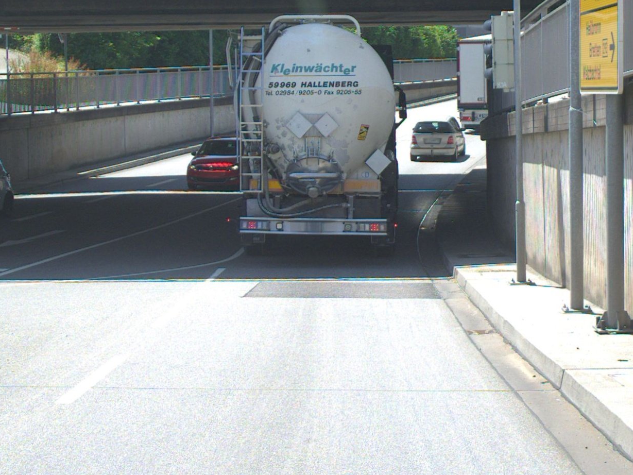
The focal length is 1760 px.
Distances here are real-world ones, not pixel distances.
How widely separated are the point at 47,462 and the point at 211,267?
56.6 feet

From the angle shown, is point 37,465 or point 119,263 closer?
point 37,465

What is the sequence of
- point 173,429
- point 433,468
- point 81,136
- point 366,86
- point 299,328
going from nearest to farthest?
point 433,468
point 173,429
point 299,328
point 366,86
point 81,136

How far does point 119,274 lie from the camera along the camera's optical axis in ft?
84.9

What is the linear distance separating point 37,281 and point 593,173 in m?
9.81

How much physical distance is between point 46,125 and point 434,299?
111 ft

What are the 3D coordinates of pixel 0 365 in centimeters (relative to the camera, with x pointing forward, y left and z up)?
(1487, 265, -106)

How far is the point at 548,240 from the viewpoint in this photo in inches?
949

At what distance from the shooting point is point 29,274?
84.7 feet

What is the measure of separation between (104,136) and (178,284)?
36549 mm

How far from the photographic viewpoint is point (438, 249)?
31215 mm

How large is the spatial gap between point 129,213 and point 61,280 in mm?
16689

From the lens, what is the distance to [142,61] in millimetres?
73923

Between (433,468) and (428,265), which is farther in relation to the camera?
(428,265)

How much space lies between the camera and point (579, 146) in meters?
20.4

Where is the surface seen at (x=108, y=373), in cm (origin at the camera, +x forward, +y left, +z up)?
(1424, 167, -109)

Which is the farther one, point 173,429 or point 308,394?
point 308,394

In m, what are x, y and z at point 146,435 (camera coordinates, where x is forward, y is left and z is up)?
(10.91, 1.04, -1.21)

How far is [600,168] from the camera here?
1861cm

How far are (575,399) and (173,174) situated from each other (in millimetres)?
44112

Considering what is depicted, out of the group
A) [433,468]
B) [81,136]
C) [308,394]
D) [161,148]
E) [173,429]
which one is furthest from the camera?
[161,148]

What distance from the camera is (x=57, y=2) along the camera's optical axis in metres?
39.9

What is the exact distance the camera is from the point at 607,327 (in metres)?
16.4
